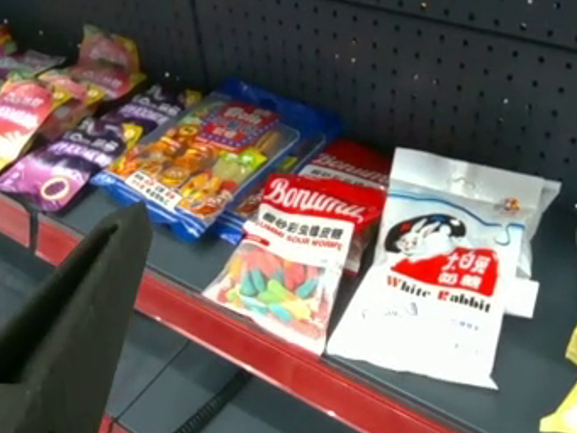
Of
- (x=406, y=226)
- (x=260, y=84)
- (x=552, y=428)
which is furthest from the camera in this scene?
(x=260, y=84)

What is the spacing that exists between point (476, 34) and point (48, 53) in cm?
73.9

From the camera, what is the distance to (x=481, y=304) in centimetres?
45.1

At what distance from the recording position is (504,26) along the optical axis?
0.52 meters

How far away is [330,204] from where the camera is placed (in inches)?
21.01

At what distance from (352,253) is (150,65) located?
0.50 meters

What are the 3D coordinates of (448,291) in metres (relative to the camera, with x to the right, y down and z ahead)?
(0.136, 0.063, 0.460)

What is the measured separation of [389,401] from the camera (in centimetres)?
43.9

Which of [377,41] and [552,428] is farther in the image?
[377,41]

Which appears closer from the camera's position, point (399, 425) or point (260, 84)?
point (399, 425)

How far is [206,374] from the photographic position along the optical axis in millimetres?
910

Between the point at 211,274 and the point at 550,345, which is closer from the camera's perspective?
the point at 550,345

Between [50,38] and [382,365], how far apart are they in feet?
2.62

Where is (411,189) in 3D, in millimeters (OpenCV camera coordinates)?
(121, -26, 538)

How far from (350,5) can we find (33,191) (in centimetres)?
40.1

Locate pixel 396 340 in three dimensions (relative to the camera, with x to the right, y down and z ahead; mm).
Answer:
(90, 103, 454)

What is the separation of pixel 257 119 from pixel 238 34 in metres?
0.12

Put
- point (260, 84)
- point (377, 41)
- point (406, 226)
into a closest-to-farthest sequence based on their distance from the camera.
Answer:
point (406, 226) < point (377, 41) < point (260, 84)

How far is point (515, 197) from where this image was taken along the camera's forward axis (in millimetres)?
515

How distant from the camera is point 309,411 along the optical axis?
33.29 inches

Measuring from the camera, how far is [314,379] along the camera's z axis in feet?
1.54

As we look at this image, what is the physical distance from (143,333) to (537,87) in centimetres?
74.3

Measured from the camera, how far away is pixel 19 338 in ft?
0.28
